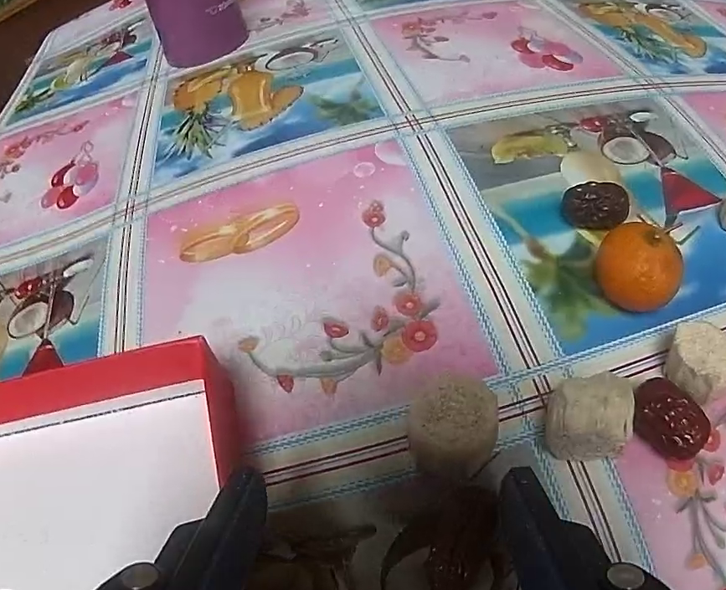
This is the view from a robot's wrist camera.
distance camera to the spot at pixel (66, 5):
36 in
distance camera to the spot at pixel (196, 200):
9 in
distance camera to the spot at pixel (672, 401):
5 in
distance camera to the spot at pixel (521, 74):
10 in
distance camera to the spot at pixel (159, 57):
14 in
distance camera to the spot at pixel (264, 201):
9 in
